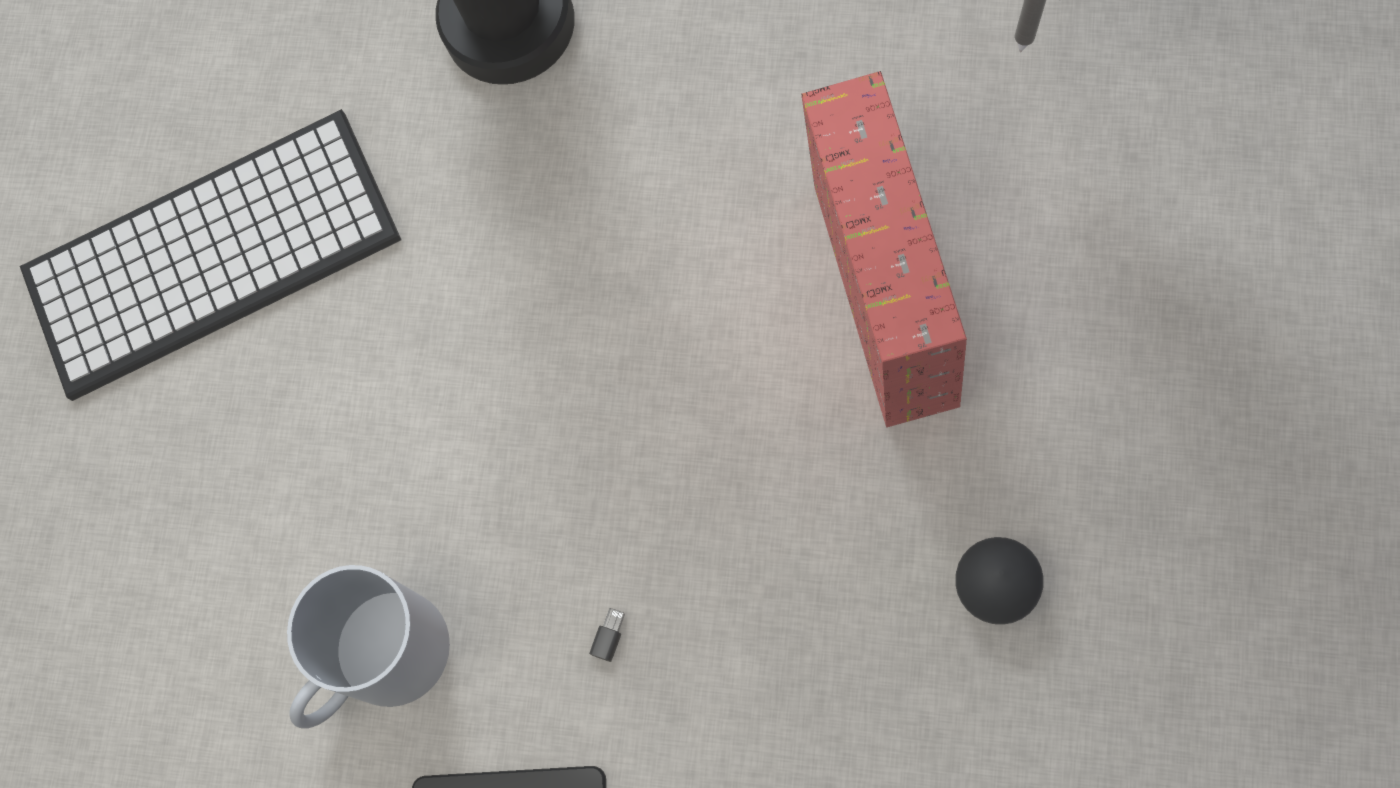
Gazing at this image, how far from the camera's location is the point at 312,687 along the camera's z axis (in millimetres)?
1164

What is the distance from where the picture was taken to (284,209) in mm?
1361

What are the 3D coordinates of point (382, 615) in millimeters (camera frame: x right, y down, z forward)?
(-244, 170, 1262)

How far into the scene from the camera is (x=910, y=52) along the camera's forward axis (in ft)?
4.42

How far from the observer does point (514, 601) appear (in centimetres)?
125.6

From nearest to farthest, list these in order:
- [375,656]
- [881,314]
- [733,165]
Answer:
[881,314]
[375,656]
[733,165]

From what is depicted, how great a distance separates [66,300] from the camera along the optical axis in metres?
1.36

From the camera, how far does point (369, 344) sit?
1.33m

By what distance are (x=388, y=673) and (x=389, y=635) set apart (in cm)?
11.2

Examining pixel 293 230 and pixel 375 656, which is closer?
pixel 375 656

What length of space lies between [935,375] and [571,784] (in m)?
0.40

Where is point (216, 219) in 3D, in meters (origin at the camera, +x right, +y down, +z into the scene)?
(-0.402, -0.145, 1.365)

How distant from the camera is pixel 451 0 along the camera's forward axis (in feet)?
4.51

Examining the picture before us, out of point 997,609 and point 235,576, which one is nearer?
point 997,609

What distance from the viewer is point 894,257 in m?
1.12

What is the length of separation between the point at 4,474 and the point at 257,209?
0.30 meters

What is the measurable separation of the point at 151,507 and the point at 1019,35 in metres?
0.77
